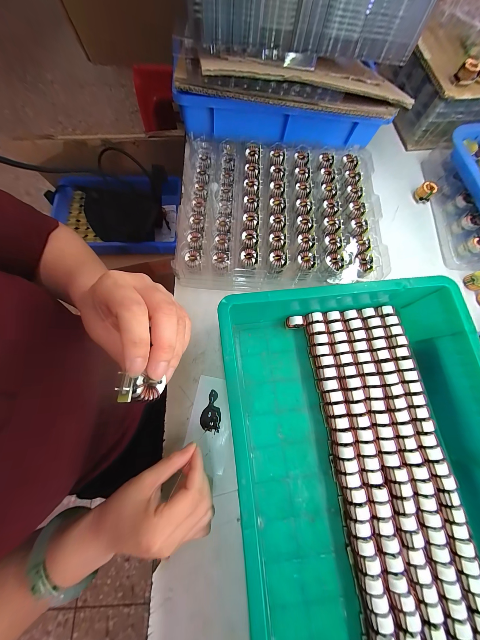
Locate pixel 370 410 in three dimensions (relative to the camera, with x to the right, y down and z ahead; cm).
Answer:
(16.2, 11.3, 26.2)

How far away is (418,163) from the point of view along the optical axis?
44.5 centimetres

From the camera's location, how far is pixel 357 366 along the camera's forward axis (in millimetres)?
278

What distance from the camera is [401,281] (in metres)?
0.26

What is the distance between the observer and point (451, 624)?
0.695ft

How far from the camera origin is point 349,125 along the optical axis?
38.0 centimetres

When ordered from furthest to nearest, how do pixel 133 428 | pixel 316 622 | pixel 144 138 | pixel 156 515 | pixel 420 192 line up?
pixel 144 138
pixel 420 192
pixel 133 428
pixel 316 622
pixel 156 515

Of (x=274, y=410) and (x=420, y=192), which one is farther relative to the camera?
(x=420, y=192)

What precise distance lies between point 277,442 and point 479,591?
0.24 meters

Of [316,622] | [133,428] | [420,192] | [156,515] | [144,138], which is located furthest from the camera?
[144,138]

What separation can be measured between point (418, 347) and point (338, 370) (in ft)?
0.43

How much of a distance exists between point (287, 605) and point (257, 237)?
438 millimetres

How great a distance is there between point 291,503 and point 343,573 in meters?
0.09

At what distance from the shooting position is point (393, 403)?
0.27m

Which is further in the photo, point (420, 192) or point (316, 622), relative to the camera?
point (420, 192)

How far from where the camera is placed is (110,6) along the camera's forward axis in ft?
1.45

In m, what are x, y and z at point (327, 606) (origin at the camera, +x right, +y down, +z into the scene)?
(0.095, 0.310, 0.228)

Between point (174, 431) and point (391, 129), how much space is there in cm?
70.9

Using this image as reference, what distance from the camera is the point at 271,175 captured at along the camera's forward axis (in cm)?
34.2

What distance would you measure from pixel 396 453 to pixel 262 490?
0.17 metres

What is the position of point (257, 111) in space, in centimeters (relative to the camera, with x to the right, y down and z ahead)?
(2.9, -33.6, 34.0)

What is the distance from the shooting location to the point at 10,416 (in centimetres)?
15.9

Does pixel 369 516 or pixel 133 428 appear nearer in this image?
pixel 369 516
